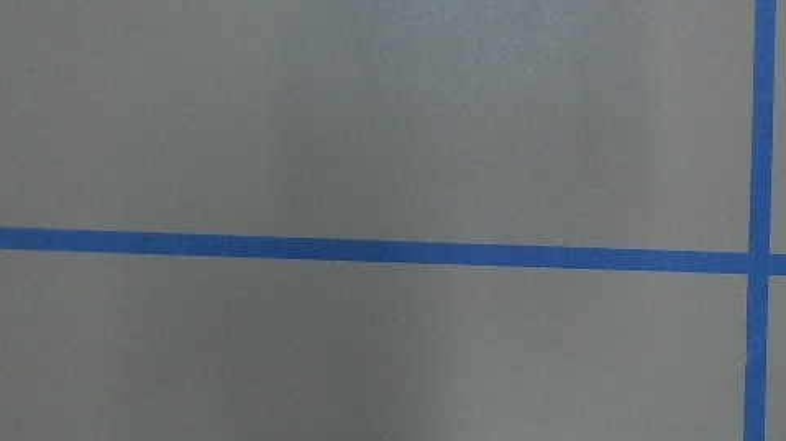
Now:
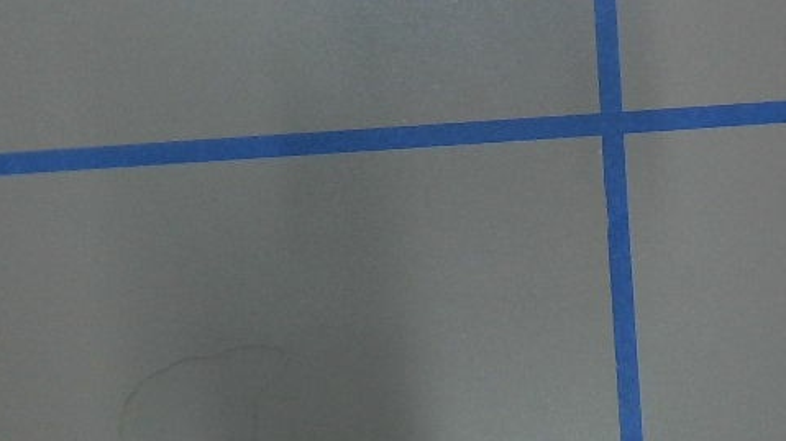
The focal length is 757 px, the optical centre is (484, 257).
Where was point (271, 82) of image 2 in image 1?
[434, 191]
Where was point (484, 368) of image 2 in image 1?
out of view
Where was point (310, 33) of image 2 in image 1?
[477, 148]
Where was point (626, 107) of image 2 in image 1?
[773, 249]
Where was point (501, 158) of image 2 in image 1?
[649, 287]
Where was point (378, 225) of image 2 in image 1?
[523, 340]
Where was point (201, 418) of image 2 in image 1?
out of view
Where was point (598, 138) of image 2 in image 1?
[744, 277]
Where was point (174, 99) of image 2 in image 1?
[338, 198]
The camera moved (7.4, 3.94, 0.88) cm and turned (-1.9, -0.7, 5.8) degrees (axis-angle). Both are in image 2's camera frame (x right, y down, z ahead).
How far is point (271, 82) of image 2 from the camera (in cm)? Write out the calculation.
Same point in image 1: (434, 191)
Lens distortion: small
Without the rotation = (434, 191) rotated by (1.9, 0.7, -5.8) degrees = (435, 171)
Shift in x = 435 - 271 = 164 px
Pixels from centre = 435 - 484 = -49 px
Depth = (focal length × move right - pixels from centre × move ahead) / shift = (757 × 7.4 - (-49) × 0.88) / 164 = (5601.8 - (-43.12)) / 164 = 5644.92 / 164 = 34.4 cm
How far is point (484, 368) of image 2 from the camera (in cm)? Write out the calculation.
Same point in image 1: out of view, so can't triangulate
Estimated depth ≈ 34.6 cm
